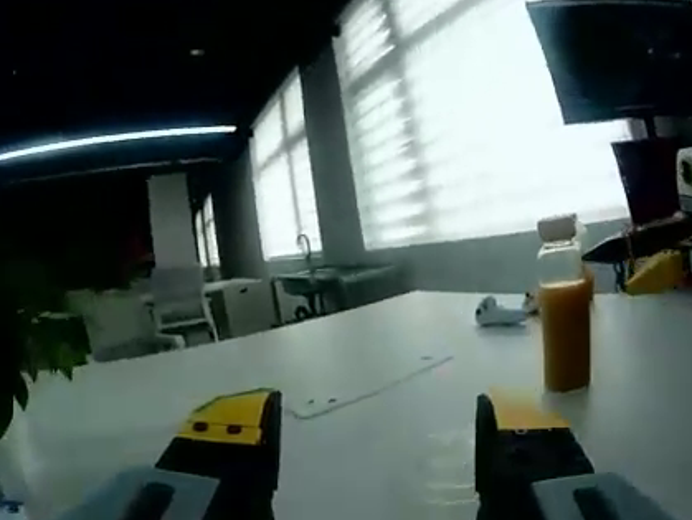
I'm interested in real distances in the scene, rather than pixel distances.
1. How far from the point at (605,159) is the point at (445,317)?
3 ft
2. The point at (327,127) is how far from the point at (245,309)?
5 ft
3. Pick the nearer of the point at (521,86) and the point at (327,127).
The point at (521,86)
